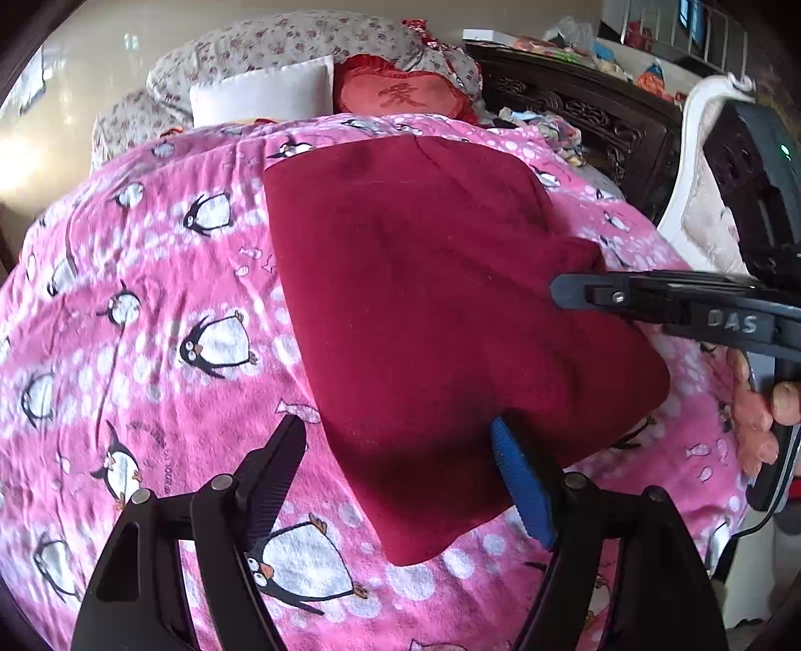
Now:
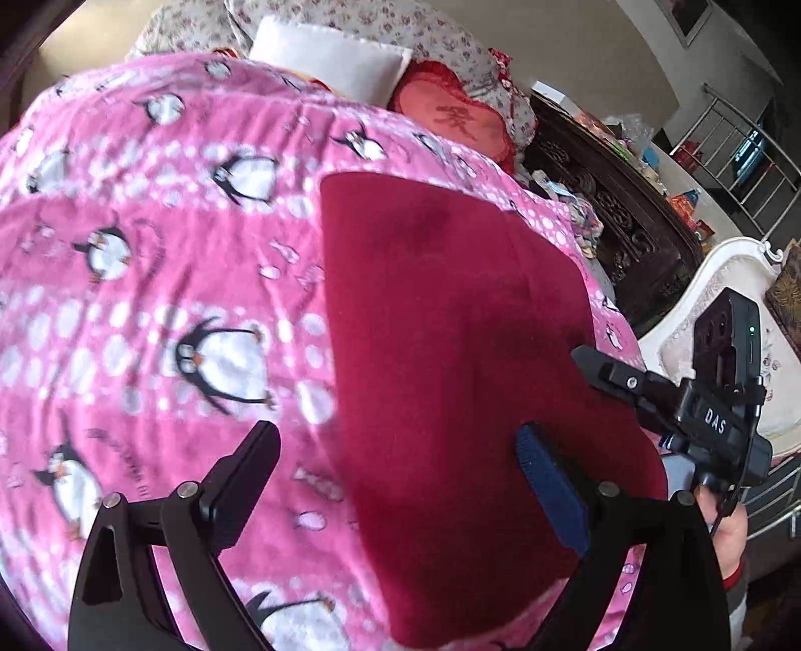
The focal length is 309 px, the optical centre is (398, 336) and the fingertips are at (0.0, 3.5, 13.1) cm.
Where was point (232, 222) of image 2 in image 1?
[207, 250]
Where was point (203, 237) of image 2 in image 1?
[188, 269]
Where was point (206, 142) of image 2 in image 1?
[170, 204]
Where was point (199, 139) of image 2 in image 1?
[165, 204]
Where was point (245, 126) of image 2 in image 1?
[195, 180]
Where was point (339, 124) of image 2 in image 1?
[269, 144]
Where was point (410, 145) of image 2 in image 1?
[337, 132]
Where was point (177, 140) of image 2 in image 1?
[149, 213]
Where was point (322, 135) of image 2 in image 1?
[257, 159]
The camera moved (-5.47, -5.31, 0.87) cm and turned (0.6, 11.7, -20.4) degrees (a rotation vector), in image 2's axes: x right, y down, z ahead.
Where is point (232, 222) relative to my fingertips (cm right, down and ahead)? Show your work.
In image 1: (207, 250)
Lens distortion: too large to triangulate
Depth ≈ 17.3 cm
Right of the camera ≈ -11.0 cm
Down from the camera ≈ -7.6 cm
From the fingertips = (right, down, depth) − fingertips = (-11.0, -7.6, 17.3) − (0.0, 3.5, 13.1) = (-11.0, -11.1, 4.2) cm
Is that point where the fingertips would close? no
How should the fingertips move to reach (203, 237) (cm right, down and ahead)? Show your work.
In image 1: (188, 269)
Lens distortion: too large to triangulate
Depth ≈ 16.0 cm
Right of the camera ≈ -12.4 cm
Down from the camera ≈ -6.3 cm
From the fingertips = (right, down, depth) − fingertips = (-12.4, -6.3, 16.0) − (0.0, 3.5, 13.1) = (-12.4, -9.8, 2.9) cm
Is that point where the fingertips would close? no
